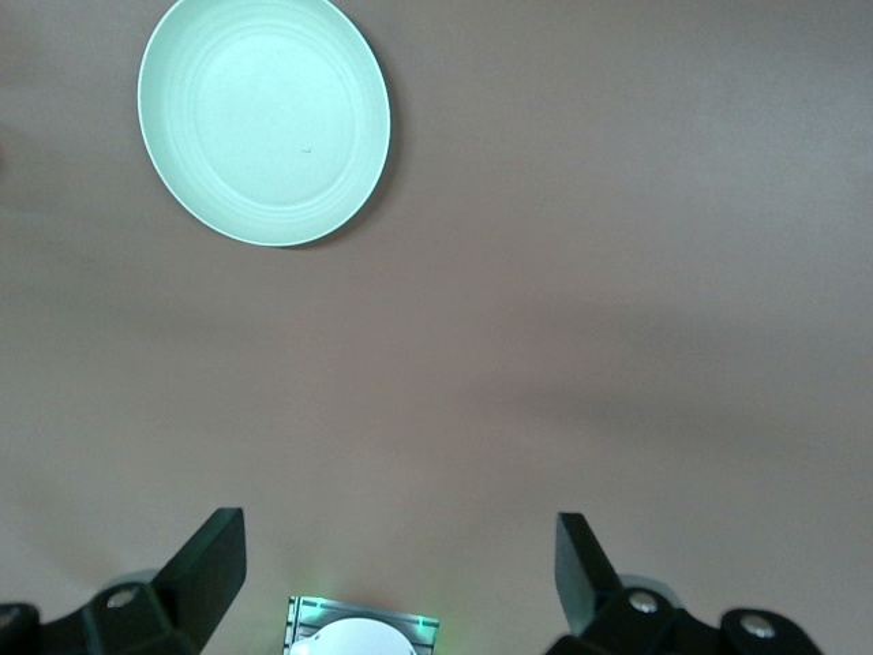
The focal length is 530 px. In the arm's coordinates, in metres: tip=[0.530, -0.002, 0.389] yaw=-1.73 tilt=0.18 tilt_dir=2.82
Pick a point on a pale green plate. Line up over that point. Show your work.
Pale green plate: pixel (263, 119)
Where the gripper would land: (436, 276)
Offset right in the image ≈ -0.160 m
Offset up in the image ≈ 0.151 m
Image right, in the arm's axes = (cos(yaw), sin(yaw)) = (cos(-1.73), sin(-1.73)) = (-0.159, -0.987)
Image up, in the arm's axes = (-sin(yaw), cos(yaw)) = (0.987, -0.159)
Move = offset right * image right + offset up * image up = -0.160 * (-0.159, -0.987) + 0.151 * (0.987, -0.159) = (0.174, 0.134) m
Goal = tip + move = (0.530, -0.002) + (0.174, 0.134) = (0.704, 0.132) m
Distance to move = sqrt(0.174^2 + 0.134^2) = 0.220 m
Already lined up (within 0.02 m)? 0.220 >= 0.02, so no
